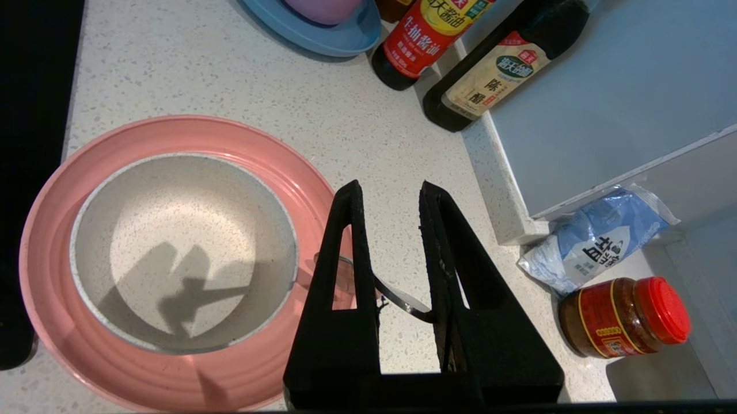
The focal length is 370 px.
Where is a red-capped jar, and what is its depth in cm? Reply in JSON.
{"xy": [627, 317], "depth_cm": 39.8}
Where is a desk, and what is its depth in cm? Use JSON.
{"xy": [368, 132], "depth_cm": 40.9}
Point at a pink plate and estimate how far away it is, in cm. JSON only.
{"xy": [64, 322], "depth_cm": 19.5}
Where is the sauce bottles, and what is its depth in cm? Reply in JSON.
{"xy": [427, 43], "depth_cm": 41.7}
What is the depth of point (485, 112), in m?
0.489
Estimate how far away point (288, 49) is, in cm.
39.4
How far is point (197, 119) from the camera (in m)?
0.270
